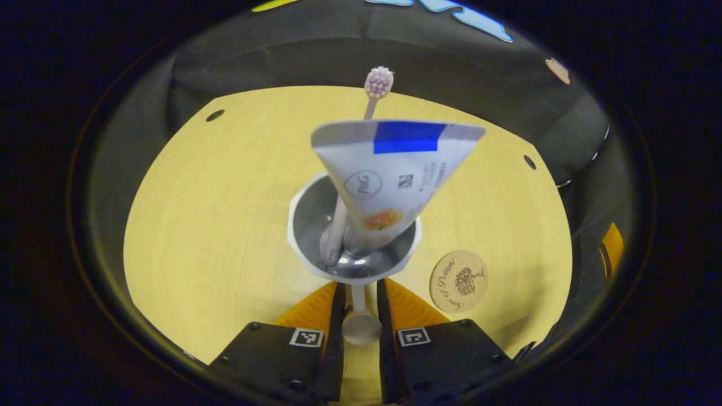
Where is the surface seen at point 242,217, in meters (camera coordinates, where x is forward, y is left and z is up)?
(0.214, 0.165, -0.017)

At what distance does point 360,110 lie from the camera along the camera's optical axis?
33.1cm

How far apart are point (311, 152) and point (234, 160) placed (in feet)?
0.470

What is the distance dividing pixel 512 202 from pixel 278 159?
0.449 metres

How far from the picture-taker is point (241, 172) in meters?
0.245

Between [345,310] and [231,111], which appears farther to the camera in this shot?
[231,111]

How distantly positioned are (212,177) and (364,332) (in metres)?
0.339

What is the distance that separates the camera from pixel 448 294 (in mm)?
193

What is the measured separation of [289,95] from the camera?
13.89 inches

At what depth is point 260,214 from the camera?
0.220m

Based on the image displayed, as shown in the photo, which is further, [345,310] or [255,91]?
[255,91]

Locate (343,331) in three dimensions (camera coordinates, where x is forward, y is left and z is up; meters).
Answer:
(0.085, 0.010, -0.087)

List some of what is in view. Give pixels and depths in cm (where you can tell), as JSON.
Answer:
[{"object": "white cup", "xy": [299, 225], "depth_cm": 11.5}, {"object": "round cork coaster", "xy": [458, 281], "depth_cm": 20.5}, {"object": "yellow desktop", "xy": [225, 197], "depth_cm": 22.4}, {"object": "pink toothbrush", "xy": [378, 83]}, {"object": "white toothpaste tube", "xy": [395, 169], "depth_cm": 5.2}]

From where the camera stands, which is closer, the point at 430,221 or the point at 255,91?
the point at 430,221

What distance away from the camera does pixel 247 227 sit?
0.688 ft

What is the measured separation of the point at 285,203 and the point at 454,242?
24.7 cm

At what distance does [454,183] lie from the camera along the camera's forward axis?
273 millimetres

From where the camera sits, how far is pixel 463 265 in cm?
21.6
